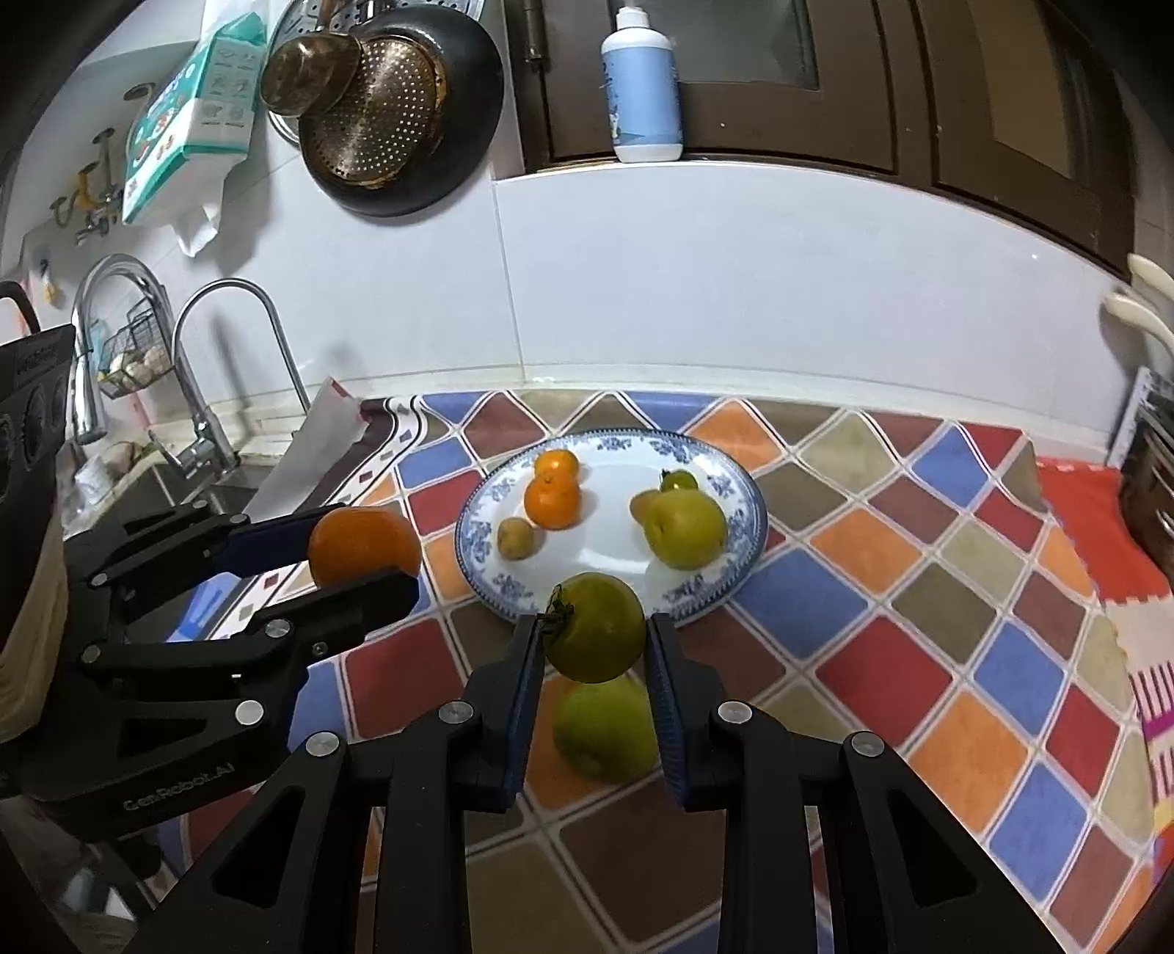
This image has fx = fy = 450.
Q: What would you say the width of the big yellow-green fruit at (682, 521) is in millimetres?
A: 50 mm
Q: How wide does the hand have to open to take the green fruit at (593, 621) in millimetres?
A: 25 mm
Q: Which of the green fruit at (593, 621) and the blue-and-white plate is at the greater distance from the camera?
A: the blue-and-white plate
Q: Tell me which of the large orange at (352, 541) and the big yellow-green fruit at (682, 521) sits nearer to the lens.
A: the large orange
